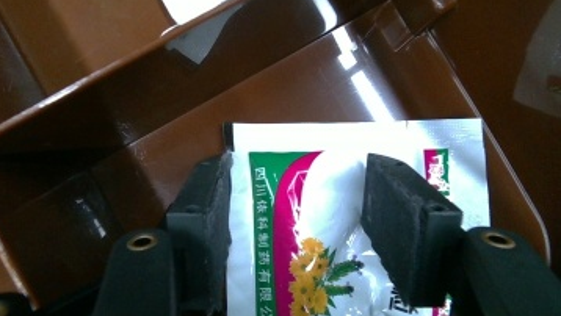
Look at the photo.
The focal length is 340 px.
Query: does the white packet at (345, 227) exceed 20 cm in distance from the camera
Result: no
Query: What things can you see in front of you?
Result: A printed packet, brown plastic bins and black gripper fingers.
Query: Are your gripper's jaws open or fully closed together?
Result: The jaws are open, with a gap between them.
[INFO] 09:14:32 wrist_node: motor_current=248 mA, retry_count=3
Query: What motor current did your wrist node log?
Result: 248 mA
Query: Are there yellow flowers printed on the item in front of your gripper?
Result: Yes, there are.
